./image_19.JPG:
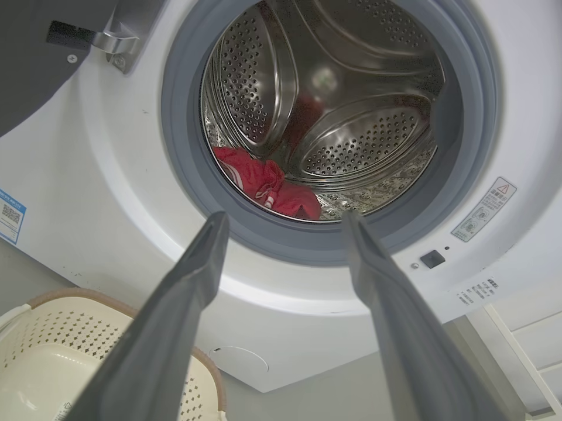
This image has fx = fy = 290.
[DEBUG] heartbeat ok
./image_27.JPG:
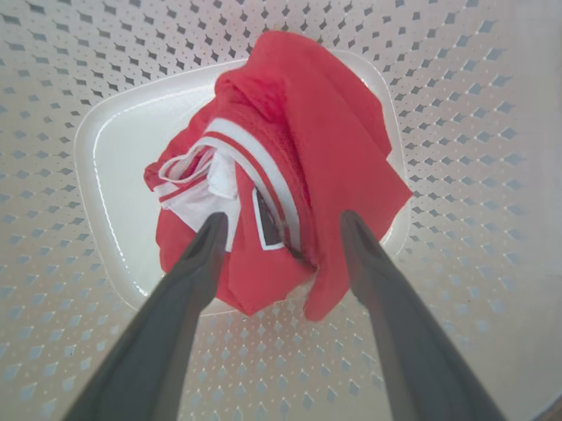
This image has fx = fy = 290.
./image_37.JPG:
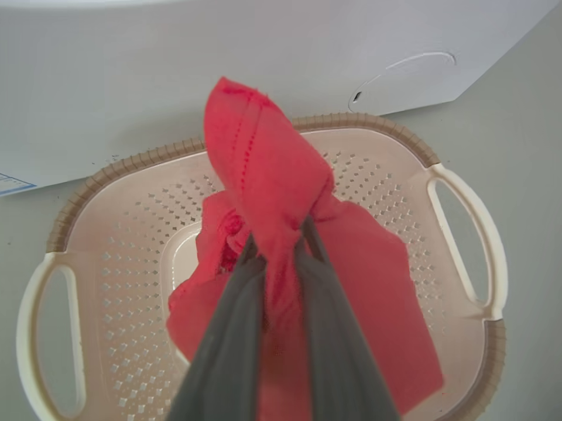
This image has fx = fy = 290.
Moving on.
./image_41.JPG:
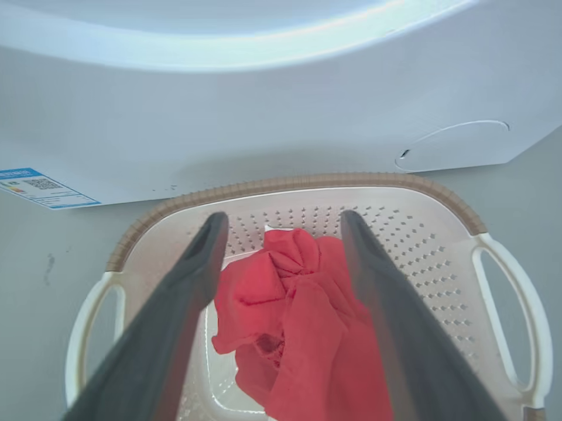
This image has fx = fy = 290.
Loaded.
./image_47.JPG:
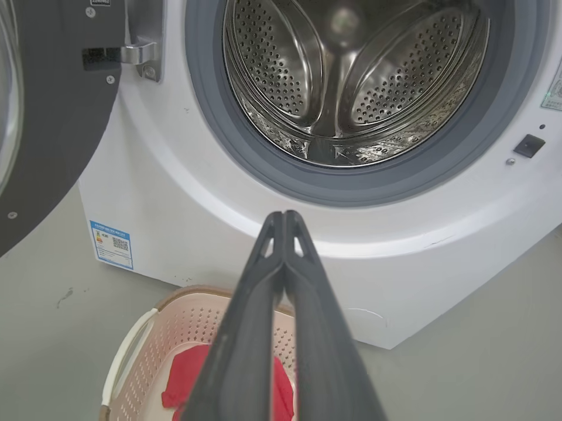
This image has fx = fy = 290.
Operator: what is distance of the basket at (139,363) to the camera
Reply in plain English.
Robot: About 38.1 centimeters.
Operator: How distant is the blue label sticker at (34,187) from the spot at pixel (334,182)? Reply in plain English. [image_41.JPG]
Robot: They're about 32.7 centimeters apart.
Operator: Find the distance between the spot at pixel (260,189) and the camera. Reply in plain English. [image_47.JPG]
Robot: Close to 39.4 centimeters.
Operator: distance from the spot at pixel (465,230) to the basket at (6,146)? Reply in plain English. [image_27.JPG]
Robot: Roughly 28.2 centimeters in a straight line.
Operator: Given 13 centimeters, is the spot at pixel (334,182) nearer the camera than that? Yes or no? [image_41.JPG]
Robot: no
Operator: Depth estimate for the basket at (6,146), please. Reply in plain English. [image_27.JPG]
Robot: Somewhere near 16.0 centimeters.
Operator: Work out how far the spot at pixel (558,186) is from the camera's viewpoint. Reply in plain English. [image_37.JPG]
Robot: I'd estimate 37.5 centimeters.
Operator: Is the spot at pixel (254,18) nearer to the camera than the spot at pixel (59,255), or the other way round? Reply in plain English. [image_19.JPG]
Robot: The spot at pixel (59,255) sits closer.
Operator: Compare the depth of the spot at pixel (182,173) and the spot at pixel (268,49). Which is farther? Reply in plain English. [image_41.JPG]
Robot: The spot at pixel (182,173) is the farther one.
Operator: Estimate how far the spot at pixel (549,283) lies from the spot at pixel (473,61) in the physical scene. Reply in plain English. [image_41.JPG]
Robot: 31.9 centimeters or so.
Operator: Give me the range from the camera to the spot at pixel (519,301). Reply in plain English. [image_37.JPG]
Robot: It's about 34.0 centimeters away.
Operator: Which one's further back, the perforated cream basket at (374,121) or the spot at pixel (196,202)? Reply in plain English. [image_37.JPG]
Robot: My answer is the spot at pixel (196,202).
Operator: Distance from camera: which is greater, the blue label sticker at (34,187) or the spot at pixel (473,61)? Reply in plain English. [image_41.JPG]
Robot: I'd go with the blue label sticker at (34,187).
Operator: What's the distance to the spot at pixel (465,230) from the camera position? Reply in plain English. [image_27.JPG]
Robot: Close to 18.4 centimeters.
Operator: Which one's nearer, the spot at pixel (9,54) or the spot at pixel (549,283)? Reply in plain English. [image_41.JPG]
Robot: It looks like the spot at pixel (9,54) is nearer.
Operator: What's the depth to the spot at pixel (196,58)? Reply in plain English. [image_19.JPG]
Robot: Somewhere near 27.6 centimeters.
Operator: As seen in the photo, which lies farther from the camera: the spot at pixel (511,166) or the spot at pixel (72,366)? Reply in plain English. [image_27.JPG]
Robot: I'd go with the spot at pixel (72,366).
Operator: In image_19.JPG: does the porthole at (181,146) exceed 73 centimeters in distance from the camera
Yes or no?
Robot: no
